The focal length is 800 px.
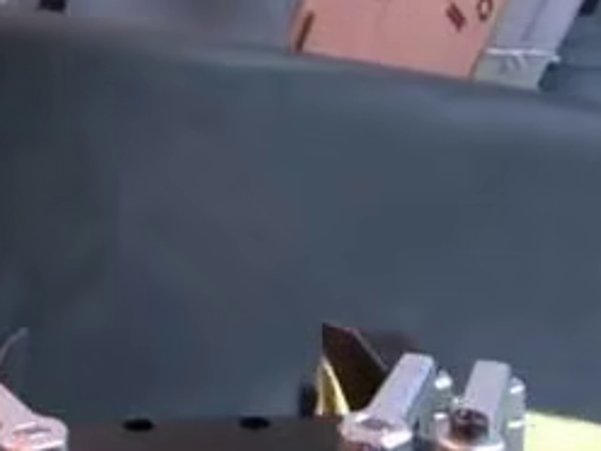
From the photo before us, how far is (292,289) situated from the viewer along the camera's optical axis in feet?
0.943

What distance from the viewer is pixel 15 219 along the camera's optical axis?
269 millimetres

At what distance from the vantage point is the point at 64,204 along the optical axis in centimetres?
28.0

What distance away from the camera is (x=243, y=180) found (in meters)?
0.318

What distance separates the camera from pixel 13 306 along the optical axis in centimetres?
24.6

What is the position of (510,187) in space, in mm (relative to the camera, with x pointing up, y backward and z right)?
(17, -365, 87)

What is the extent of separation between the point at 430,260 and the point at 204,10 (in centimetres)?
167.6

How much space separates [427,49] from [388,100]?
0.956 metres

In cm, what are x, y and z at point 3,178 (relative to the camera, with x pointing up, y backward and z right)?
(1.7, -28.1, -11.0)

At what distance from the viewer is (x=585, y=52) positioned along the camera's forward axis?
2256 millimetres

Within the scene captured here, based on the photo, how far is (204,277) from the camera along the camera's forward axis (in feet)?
0.913

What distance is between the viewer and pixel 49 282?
0.842ft

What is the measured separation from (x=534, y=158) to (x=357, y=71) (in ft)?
0.292

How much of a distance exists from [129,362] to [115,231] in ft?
0.177

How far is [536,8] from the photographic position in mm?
1121

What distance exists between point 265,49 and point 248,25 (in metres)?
1.561

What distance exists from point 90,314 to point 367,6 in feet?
4.384

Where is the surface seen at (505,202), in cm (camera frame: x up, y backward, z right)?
(1.1, -35.7, 8.3)
